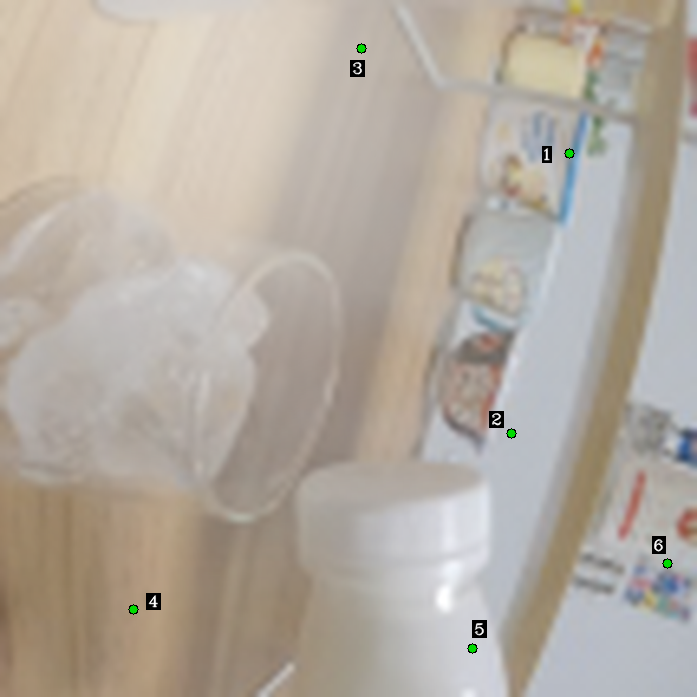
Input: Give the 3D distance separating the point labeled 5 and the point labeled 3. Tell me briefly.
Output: The distance separating the point labeled 5 and the point labeled 3 is roughly 11.6 inches.
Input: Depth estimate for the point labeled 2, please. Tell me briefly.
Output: Measured from the camera, the point labeled 2 is 76.7 inches away.
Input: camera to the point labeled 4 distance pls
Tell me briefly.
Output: The point labeled 4 lies at roughly 8.3 inches from the camera.
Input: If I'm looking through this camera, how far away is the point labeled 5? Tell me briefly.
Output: The point labeled 5 sits 3.6 inches from the camera.
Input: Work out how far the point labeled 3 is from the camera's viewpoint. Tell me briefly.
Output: From the viewpoint of this photo, the point labeled 3 is 11.2 inches away.
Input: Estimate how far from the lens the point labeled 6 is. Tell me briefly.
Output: The depth of the point labeled 6 is 6.8 inches.
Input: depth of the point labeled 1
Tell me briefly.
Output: The point labeled 1 appears at a camera distance of 20.7 inches.
